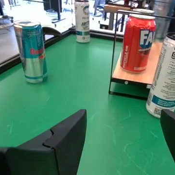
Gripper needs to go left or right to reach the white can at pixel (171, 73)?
right
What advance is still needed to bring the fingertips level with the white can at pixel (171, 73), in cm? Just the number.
16
